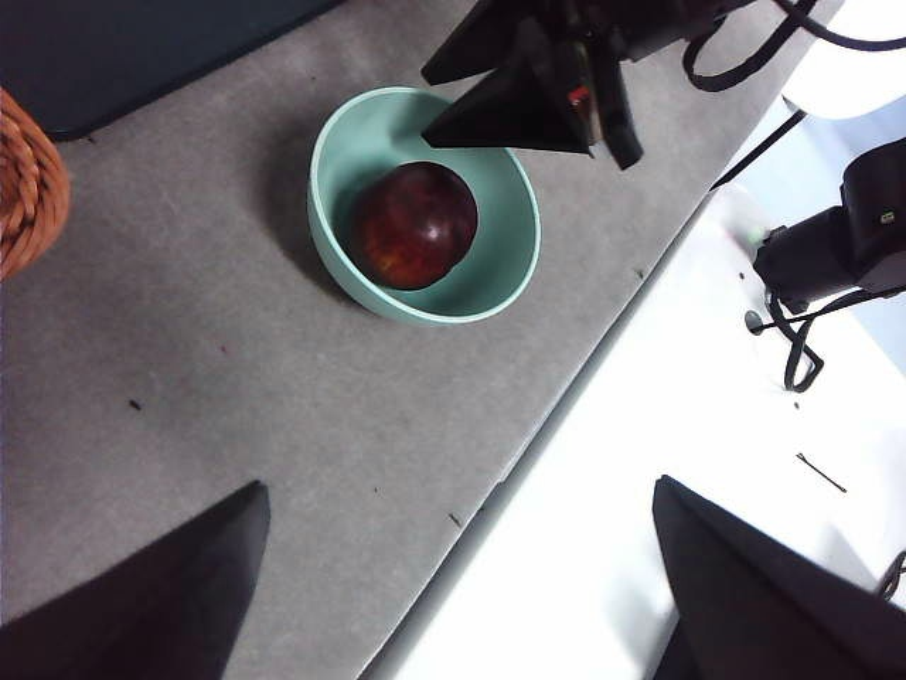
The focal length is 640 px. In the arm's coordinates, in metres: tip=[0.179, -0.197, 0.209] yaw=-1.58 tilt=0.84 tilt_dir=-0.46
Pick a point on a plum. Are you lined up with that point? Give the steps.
Plum: at (414, 230)
Going straight down, the gripper lands at: (278, 552)
Error right in the picture ≈ 0.037 m
Error up in the picture ≈ 0.141 m
Picture right, in the arm's axes = (cos(yaw), sin(yaw)) = (cos(-1.58), sin(-1.58)) = (-0.009, -1.000)
Picture up, in the arm's axes = (-sin(yaw), cos(yaw)) = (1.000, -0.009)
Move = error right × picture right + error up × picture up = 0.037 × (-0.009, -1.000) + 0.141 × (1.000, -0.009) = (0.141, -0.038) m
New position = tip + move = (0.179, -0.197) + (0.141, -0.038) = (0.320, -0.235) m
Distance to move = √(0.141² + (-0.038)²) = 0.146 m
Lined up (within 0.02 m)? 0.146 ≥ 0.02, so no
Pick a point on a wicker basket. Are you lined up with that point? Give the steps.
Wicker basket: at (33, 173)
Going straight down, the gripper lands at: (278, 552)
Error right in the picture ≈ -0.107 m
Error up in the picture ≈ 0.115 m
Picture right, in the arm's axes = (cos(yaw), sin(yaw)) = (cos(-1.58), sin(-1.58)) = (-0.009, -1.000)
Picture up, in the arm's axes = (-sin(yaw), cos(yaw)) = (1.000, -0.009)
Move = error right × picture right + error up × picture up = -0.107 × (-0.009, -1.000) + 0.115 × (1.000, -0.009) = (0.116, 0.106) m
New position = tip + move = (0.179, -0.197) + (0.116, 0.106) = (0.295, -0.091) m
Distance to move = √(0.116² + 0.106²) = 0.157 m
Lined up (within 0.02 m)? 0.157 ≥ 0.02, so no
